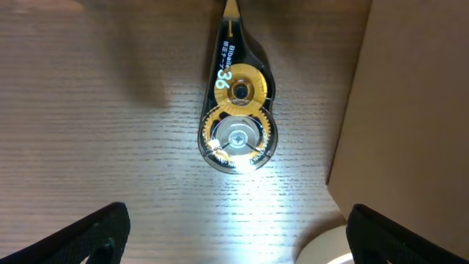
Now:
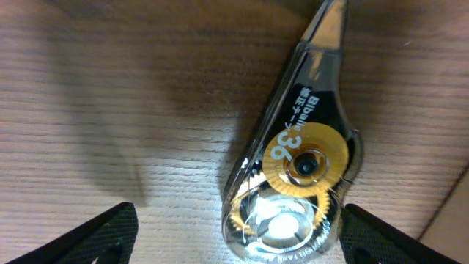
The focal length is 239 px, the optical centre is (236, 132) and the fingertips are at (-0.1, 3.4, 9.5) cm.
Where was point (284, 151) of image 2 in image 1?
[223, 82]
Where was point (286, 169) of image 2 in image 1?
[229, 96]
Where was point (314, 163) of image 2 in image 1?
[245, 90]
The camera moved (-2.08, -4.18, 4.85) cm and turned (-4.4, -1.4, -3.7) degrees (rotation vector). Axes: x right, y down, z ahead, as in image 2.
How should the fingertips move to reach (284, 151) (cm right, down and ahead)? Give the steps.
Same point in image 1: (223, 82)
Lens distortion: small
Without the rotation = (223, 82) rotated by (4.4, 1.4, 3.7) degrees = (233, 62)
Parallax in y = 62 − 151 = -89 px
Pixels from centre = 62 − 132 = -70 px
Depth = (focal length × move down − pixels from centre × move ahead) ÷ parallax = (239 × (-4.18) − (-70) × 4.85) ÷ (-89) = (-999.02 − (-339.5)) ÷ (-89) = -659.52 ÷ (-89) = 7.4 cm
Right of the camera = (x − centre x) × depth ÷ focal length = (284 − 236) × 7.4 ÷ 239 = 1.5 cm
Down from the camera = (y − centre y) × depth ÷ focal length = (151 − 132) × 7.4 ÷ 239 = 0.6 cm
From the fingertips = (right, down, depth) − fingertips = (1.5, 0.6, 7.4) − (-0.1, 3.4, 9.5) = (1.6, -2.8, -2.1) cm
Would closing now pinch that exact spot? no
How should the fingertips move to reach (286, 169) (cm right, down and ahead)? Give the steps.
Same point in image 1: (229, 96)
Lens distortion: small
Without the rotation = (229, 96) rotated by (4.4, 1.4, 3.7) degrees = (238, 77)
Parallax in y = 77 − 169 = -92 px
Pixels from centre = 77 − 132 = -55 px
Depth = (focal length × move down − pixels from centre × move ahead) ÷ parallax = (239 × (-4.18) − (-55) × 4.85) ÷ (-92) = (-999.02 − (-266.75)) ÷ (-92) = -732.27 ÷ (-92) = 8.0 cm
Right of the camera = (x − centre x) × depth ÷ focal length = (286 − 236) × 8.0 ÷ 239 = 1.7 cm
Down from the camera = (y − centre y) × depth ÷ focal length = (169 − 132) × 8.0 ÷ 239 = 1.2 cm
From the fingertips = (right, down, depth) − fingertips = (1.7, 1.2, 8.0) − (-0.1, 3.4, 9.5) = (1.8, -2.2, -1.5) cm
Would closing now pinch that exact spot? no
